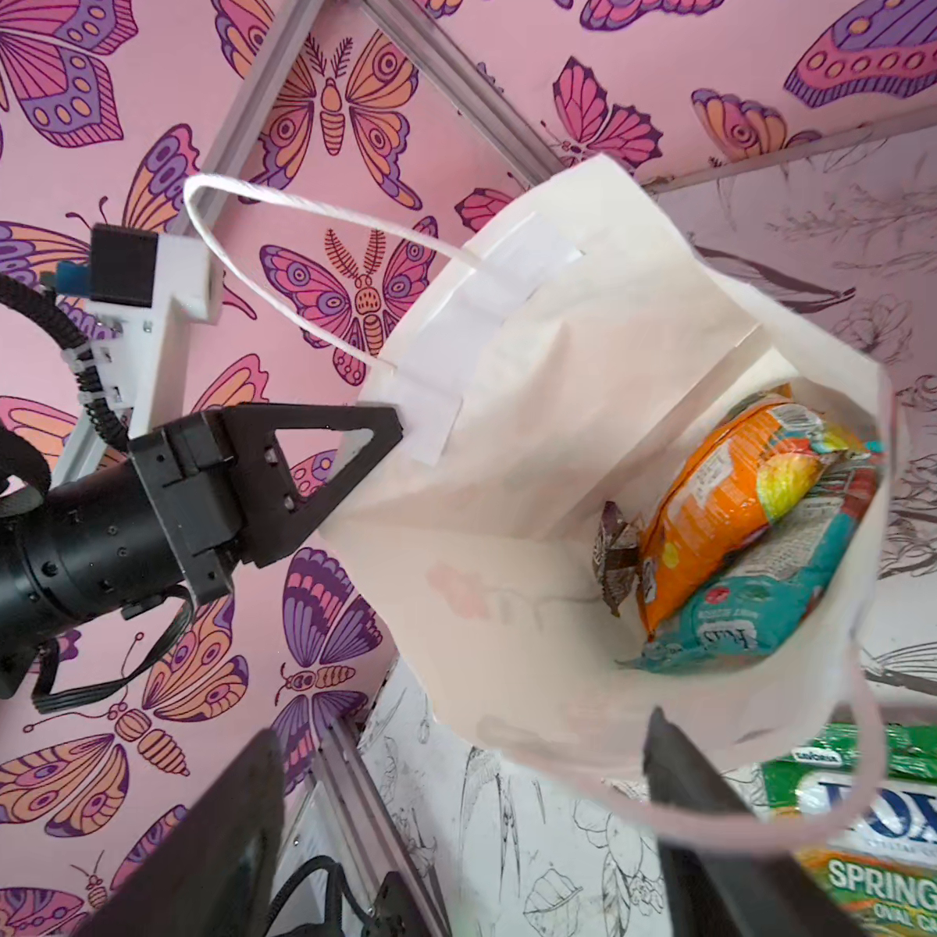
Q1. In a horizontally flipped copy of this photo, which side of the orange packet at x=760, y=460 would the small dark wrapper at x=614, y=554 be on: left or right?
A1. right

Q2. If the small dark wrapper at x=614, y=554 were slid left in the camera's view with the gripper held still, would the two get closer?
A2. yes

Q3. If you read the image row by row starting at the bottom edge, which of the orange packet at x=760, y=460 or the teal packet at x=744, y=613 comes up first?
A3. the teal packet

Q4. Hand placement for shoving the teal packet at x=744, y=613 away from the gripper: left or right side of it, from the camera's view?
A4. left

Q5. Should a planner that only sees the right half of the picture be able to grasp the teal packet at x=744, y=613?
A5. yes

